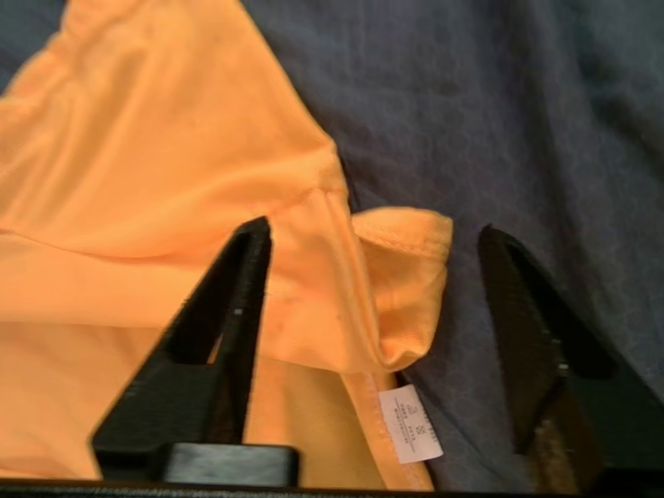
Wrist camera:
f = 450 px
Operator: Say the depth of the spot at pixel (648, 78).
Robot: 13.1 cm.
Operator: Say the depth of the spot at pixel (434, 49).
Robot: 15.3 cm.
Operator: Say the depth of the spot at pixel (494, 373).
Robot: 15.4 cm.
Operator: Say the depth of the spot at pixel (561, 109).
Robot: 13.3 cm.
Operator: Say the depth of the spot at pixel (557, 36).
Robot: 13.4 cm.
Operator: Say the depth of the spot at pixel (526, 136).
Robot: 14.1 cm.
